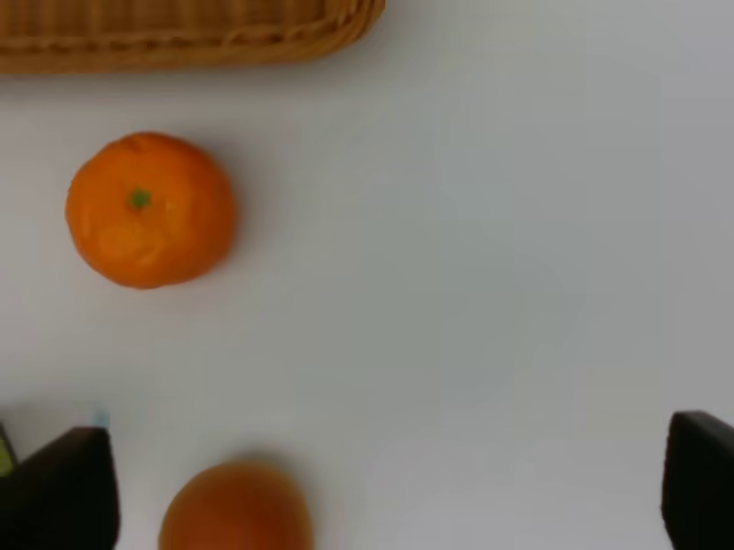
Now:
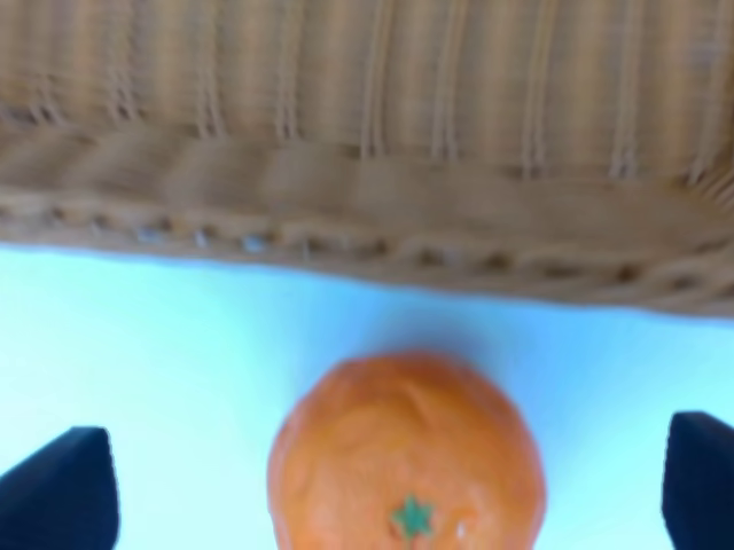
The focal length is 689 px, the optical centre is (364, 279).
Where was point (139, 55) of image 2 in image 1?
out of view
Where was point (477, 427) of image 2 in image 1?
[176, 153]
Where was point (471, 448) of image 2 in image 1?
[171, 161]
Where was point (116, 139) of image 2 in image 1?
out of view
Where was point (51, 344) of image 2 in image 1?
out of view
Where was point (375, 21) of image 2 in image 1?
out of view
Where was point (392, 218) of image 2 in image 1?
[102, 37]
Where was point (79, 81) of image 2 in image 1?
out of view
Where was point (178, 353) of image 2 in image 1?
[21, 187]
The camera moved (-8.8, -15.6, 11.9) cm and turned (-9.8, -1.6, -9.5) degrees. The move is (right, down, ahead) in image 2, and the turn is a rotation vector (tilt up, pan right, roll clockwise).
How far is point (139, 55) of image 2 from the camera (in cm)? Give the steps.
Match in image 1: out of view, so can't triangulate
Estimated depth ≈ 20.2 cm
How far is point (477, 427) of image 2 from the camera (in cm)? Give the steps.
Match in image 1: (176, 153)
Lens distortion: small
With the camera's turn undone = (176, 153) rotated by (9.8, 1.6, 9.5) degrees = (222, -2)
Disparity in y = -2 - 427 = -429 px
Pixels from centre = -2 - 279 = -281 px
Depth = (focal length * move down - pixels from centre * move ahead) / disparity = (689 * (-15.6) - (-281) * 11.9) / (-429) = (-10748.4 - (-3343.9)) / (-429) = -7404.5 / (-429) = 17.3 cm
